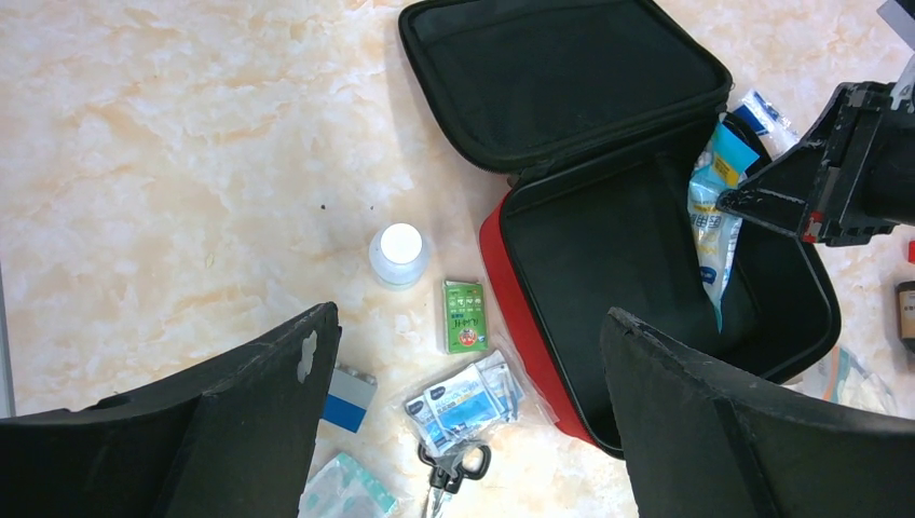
The kit: move left or right to align with the gripper? Answer in JSON.

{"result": "left"}

Please say which is farther from the gripper's fingertips: the small green box at (465, 308) or the white bottle. Answer in JSON.

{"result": "small green box"}

With respect to the picture, does the kit head down or up to reach the small green box at (465, 308)? Answer in JSON.

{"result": "down"}

